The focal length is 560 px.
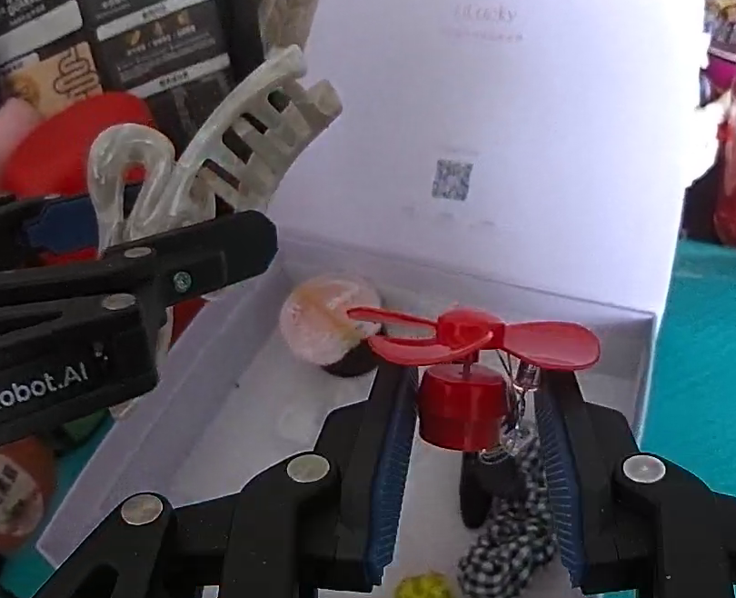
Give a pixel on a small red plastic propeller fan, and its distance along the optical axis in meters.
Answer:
[471,349], 0.104 meters

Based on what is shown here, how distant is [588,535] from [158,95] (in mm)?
373

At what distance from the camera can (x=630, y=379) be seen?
264 mm

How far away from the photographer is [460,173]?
0.873ft

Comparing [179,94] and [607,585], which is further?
[179,94]

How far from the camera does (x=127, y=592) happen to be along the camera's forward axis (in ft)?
0.19

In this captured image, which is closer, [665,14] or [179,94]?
[665,14]

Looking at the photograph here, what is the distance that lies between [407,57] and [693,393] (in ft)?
0.77

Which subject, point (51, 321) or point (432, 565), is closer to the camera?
point (51, 321)

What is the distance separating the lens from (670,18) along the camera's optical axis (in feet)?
0.69

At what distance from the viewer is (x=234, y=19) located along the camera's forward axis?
33.5 centimetres

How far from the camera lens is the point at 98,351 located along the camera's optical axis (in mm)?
98

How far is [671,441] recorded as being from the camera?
0.24 metres

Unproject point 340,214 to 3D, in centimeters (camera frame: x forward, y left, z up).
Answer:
(30.0, 1.5, 4.5)

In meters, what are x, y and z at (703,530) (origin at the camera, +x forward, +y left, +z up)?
(0.059, -0.041, -0.032)

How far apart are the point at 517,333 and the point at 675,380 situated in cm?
20.4

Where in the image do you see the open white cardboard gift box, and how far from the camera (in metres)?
(198, 394), 0.299 metres

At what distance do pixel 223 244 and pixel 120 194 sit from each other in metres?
0.06

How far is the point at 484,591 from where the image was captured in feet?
0.65
